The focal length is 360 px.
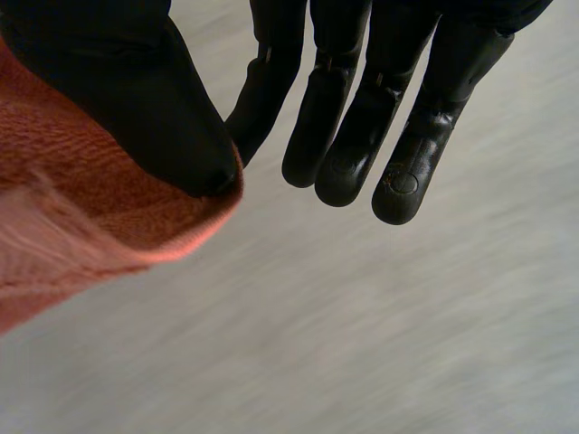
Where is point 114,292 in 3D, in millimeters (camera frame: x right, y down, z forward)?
(-200, 91, 412)

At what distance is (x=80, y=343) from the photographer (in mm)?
416

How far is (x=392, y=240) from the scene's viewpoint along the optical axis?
416 millimetres

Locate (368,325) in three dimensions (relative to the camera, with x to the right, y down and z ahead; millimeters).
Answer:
(98, 132, 422)

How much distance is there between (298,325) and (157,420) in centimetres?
20.6

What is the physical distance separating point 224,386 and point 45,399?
21.3cm

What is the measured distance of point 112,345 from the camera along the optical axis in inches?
16.44

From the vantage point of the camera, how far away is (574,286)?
423 millimetres

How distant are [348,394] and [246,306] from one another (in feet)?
0.538

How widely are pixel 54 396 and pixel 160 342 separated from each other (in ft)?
0.470

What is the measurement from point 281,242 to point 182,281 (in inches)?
4.89

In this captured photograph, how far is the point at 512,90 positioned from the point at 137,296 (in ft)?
1.623

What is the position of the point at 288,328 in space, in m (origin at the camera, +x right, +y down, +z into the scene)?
(0.002, 0.135, 0.421)

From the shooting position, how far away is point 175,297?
1.361 feet

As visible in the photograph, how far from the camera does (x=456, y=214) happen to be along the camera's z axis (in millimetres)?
415

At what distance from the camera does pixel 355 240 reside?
0.415m

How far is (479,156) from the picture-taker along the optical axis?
411 millimetres

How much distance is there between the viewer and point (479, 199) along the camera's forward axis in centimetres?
41.5
